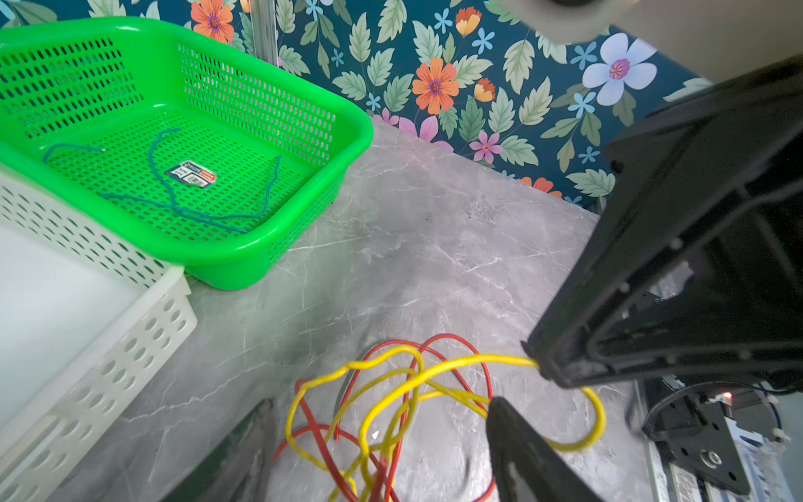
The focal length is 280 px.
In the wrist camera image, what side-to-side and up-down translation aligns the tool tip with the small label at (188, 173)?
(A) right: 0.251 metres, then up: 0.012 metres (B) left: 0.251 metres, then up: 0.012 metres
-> (B) left: 0.251 metres, then up: 0.012 metres
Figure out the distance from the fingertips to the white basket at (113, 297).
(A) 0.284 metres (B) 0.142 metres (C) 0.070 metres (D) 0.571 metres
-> (A) 0.284 metres
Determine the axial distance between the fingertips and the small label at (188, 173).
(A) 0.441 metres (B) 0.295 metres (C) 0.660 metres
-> (B) 0.295 metres
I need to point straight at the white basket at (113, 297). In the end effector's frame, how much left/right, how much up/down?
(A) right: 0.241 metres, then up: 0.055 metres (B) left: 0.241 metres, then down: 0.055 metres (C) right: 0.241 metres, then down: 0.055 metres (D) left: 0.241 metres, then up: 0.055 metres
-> (B) left: 0.241 metres, then down: 0.055 metres
